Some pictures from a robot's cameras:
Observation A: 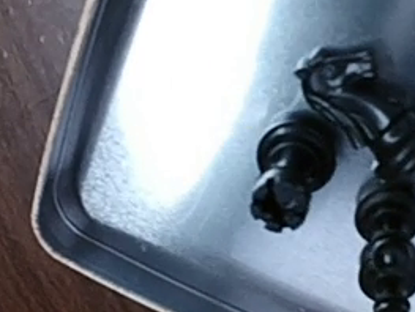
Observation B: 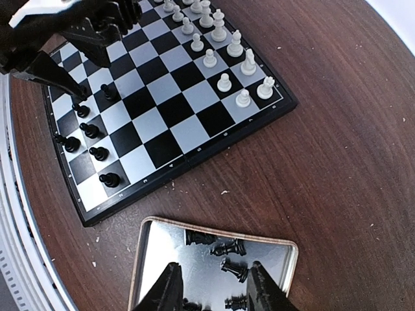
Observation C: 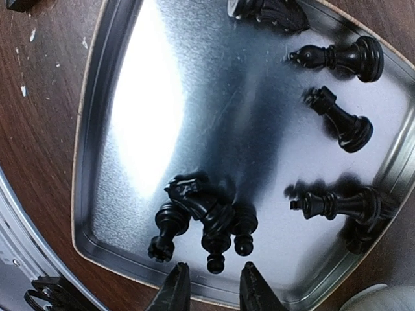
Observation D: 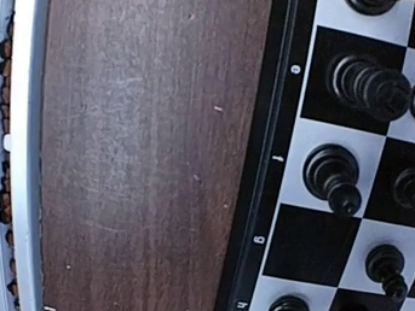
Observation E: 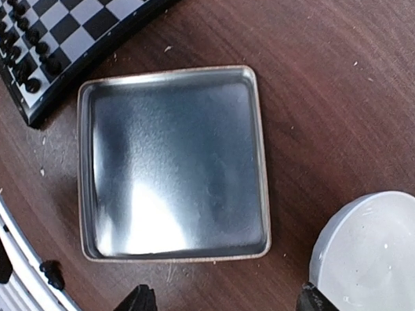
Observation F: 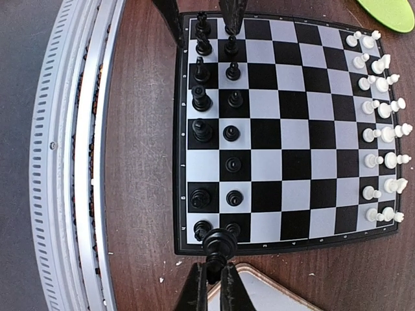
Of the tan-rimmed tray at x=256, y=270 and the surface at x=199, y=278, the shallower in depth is the surface at x=199, y=278.
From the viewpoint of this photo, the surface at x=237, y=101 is 0.21 m away.
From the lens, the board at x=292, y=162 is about 0.21 m away.
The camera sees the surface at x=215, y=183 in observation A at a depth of 0.13 m.
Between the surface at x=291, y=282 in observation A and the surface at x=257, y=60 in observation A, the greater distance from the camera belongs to the surface at x=291, y=282 in observation A.
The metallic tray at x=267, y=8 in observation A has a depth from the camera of 0.11 m.
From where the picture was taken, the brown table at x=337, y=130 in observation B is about 0.24 m away.
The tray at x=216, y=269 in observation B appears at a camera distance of 0.21 m.
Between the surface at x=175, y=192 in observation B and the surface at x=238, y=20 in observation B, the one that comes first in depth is the surface at x=175, y=192 in observation B.
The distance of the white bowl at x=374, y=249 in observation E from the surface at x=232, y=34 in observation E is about 0.25 m.
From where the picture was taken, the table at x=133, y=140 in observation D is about 0.16 m away.
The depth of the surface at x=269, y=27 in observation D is 0.13 m.
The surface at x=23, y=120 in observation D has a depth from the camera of 0.16 m.
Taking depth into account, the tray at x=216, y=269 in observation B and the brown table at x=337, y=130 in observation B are 0.22 m apart.
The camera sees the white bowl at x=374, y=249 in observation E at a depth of 0.19 m.
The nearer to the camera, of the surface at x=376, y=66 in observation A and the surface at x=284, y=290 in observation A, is the surface at x=376, y=66 in observation A.
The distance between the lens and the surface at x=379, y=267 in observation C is 0.12 m.
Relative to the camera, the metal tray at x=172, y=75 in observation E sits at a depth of 0.24 m.
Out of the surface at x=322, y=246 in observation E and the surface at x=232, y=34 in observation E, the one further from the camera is the surface at x=232, y=34 in observation E.
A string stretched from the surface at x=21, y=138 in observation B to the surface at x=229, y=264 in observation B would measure 0.34 m.
